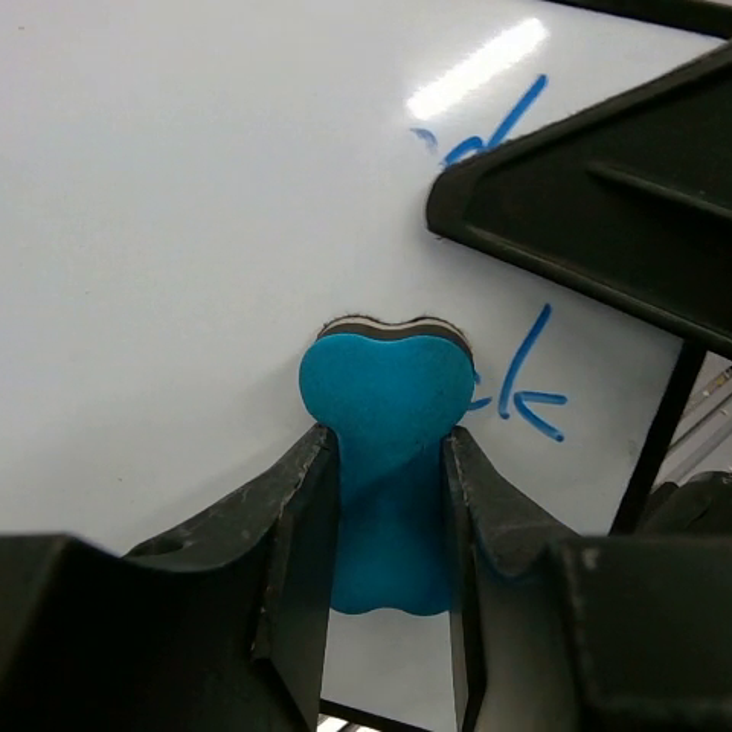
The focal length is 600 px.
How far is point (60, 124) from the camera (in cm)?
13.5
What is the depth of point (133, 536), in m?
0.16
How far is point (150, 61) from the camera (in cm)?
13.0
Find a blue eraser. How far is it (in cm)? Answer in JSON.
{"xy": [391, 388], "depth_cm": 12.9}
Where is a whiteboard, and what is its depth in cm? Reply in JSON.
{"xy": [180, 183], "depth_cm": 13.7}
